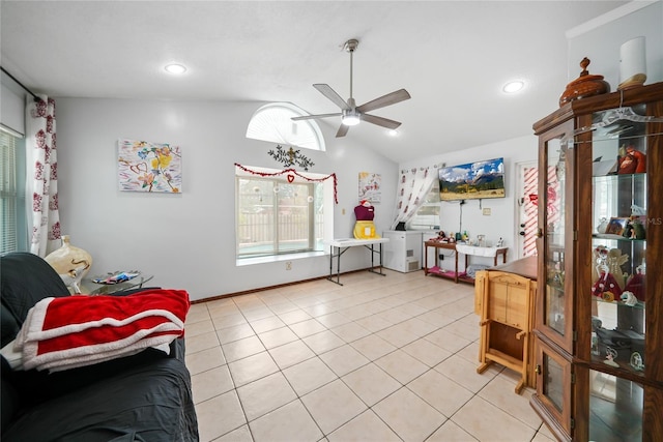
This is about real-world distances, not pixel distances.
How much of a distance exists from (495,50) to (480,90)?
668mm

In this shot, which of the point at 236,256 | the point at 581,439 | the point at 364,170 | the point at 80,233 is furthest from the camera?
the point at 364,170

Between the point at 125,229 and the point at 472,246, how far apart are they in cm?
499

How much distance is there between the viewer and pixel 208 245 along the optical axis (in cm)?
351

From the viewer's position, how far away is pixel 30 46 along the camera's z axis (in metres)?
1.83

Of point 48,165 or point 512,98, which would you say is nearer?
point 48,165

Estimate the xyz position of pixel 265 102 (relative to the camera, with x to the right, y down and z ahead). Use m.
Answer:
(-1.04, -1.86, 3.90)

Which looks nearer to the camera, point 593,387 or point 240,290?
point 593,387

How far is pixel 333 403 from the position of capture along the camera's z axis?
1673 millimetres

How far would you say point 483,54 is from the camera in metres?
2.41

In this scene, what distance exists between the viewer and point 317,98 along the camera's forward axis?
3.60 metres

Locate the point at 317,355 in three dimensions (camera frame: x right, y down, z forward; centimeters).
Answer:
(-13, 121, 222)

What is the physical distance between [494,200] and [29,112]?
6040mm

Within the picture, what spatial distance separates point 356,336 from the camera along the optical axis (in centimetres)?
254

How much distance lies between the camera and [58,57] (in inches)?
78.7

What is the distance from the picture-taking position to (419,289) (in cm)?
402

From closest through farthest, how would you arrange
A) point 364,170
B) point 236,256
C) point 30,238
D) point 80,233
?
point 30,238, point 80,233, point 236,256, point 364,170

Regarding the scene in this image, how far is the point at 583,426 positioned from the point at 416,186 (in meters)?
4.31

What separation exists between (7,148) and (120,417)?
298 cm

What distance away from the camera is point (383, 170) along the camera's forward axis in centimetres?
546

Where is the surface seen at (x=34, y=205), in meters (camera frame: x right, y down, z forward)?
(-2.82, -0.15, 2.34)

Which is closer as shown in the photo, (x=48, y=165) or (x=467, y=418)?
(x=467, y=418)

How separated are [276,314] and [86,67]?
307 cm
